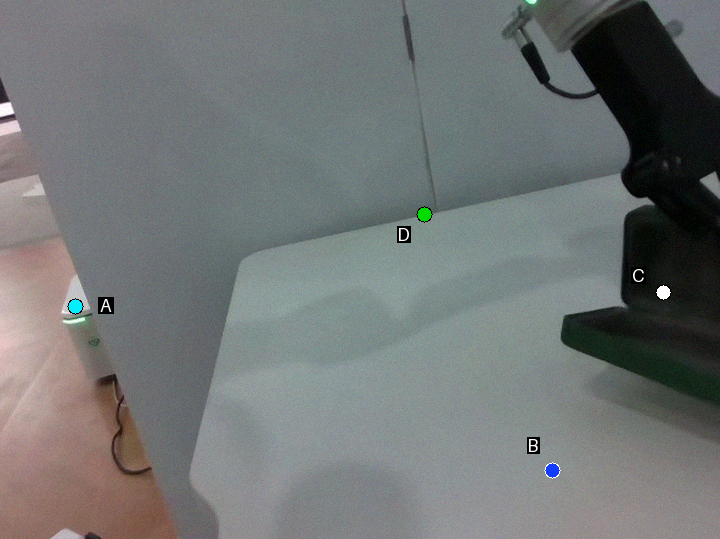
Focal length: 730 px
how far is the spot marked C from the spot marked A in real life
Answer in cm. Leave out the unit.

195.3

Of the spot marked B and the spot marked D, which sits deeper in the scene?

spot marked D

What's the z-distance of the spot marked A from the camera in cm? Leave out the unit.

213.4

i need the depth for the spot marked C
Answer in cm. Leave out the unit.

46.3

